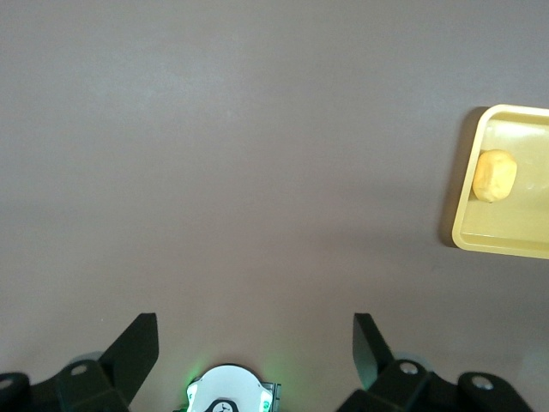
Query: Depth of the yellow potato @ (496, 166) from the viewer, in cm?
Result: 56.3
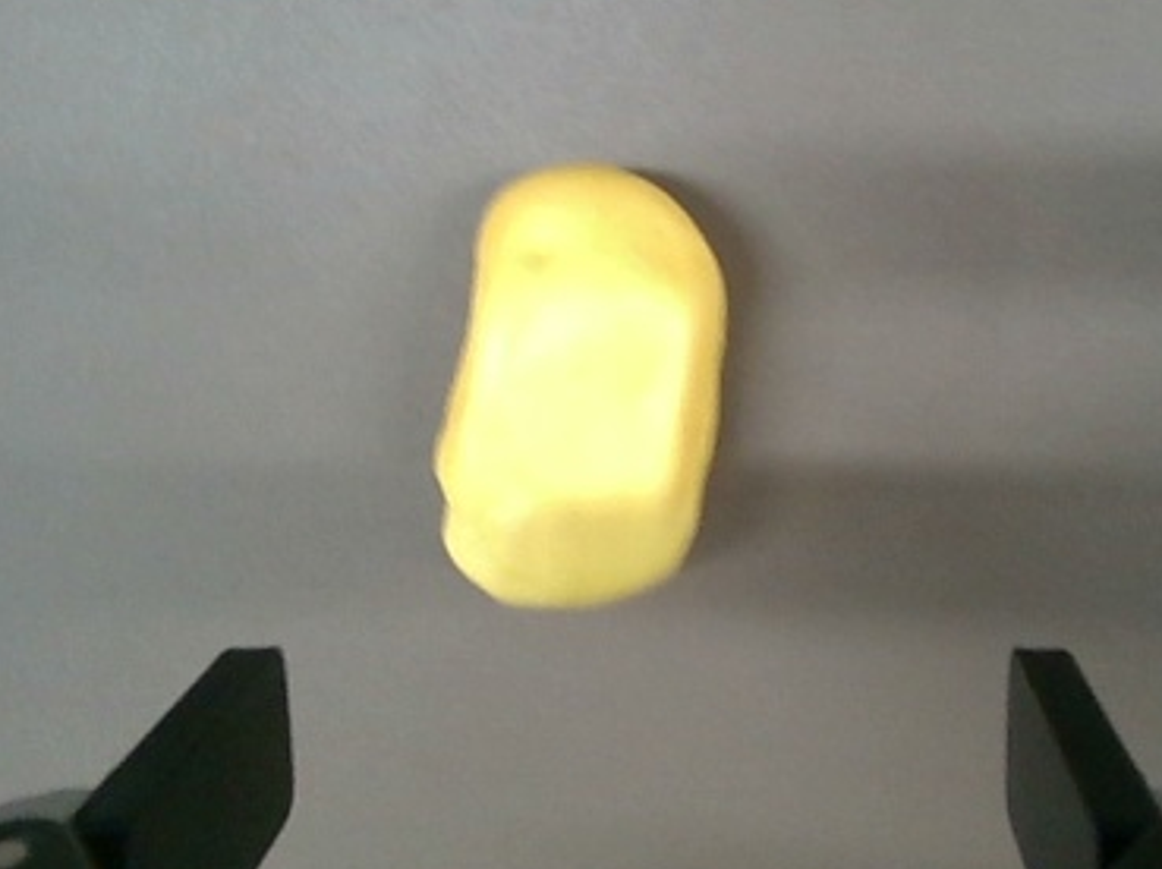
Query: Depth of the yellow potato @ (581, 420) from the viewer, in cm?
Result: 22.4
